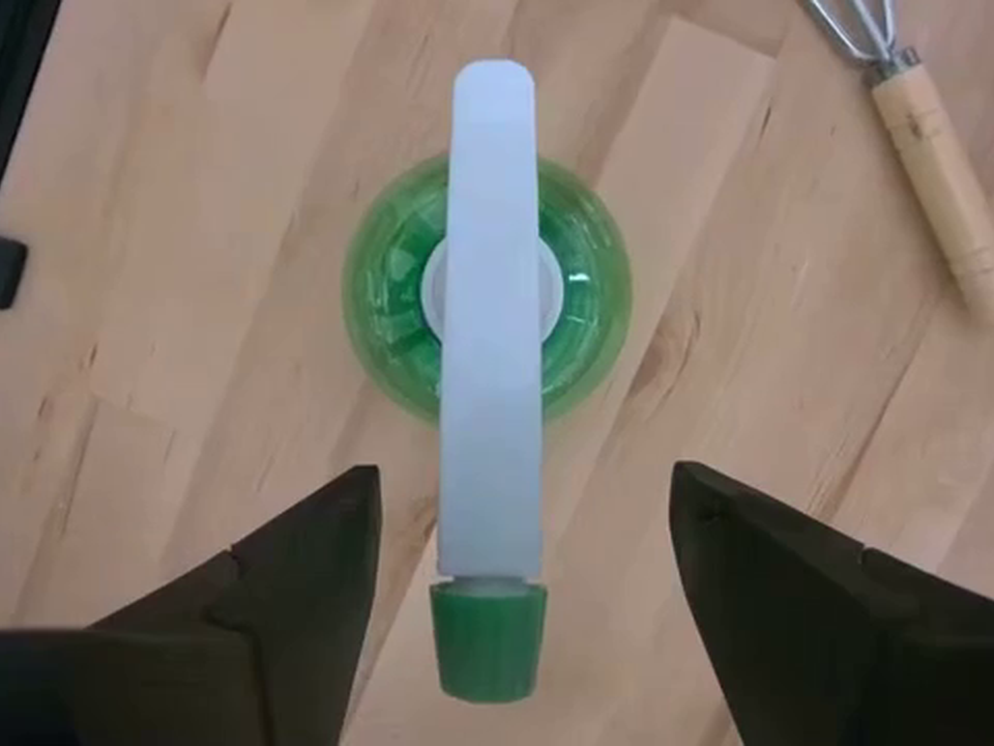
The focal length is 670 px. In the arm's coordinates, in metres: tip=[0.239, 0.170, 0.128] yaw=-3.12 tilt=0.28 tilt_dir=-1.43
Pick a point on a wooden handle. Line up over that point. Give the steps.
Wooden handle: pixel (908, 96)
Where the gripper would land: (531, 490)
Gap right in the picture ≈ 0.133 m
Gap up in the picture ≈ 0.103 m
Picture right, in the arm's axes = (cos(yaw), sin(yaw)) = (cos(-3.12), sin(-3.12)) = (-1.000, -0.022)
Picture up, in the arm's axes = (-sin(yaw), cos(yaw)) = (0.022, -1.000)
Move = gap right × picture right + gap up × picture up = 0.133 × (-1.000, -0.022) + 0.103 × (0.022, -1.000) = (-0.131, -0.106) m
Goal = tip + move = (0.239, 0.170) + (-0.131, -0.106) = (0.108, 0.064) m
Distance to move = √((-0.131)² + (-0.106)²) = 0.169 m
Lined up before moving (within 0.02 m)? 0.169 ≥ 0.02, so no
